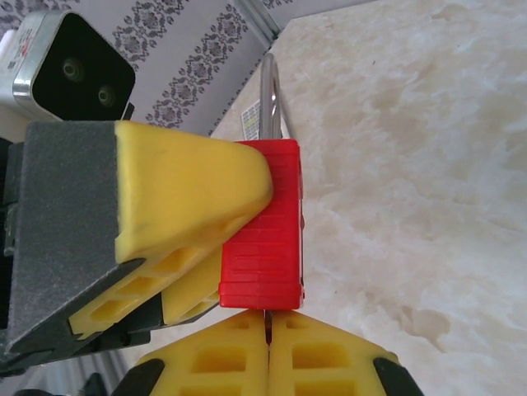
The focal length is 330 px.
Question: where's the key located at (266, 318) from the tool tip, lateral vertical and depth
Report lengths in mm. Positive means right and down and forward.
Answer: +0, -10, -8

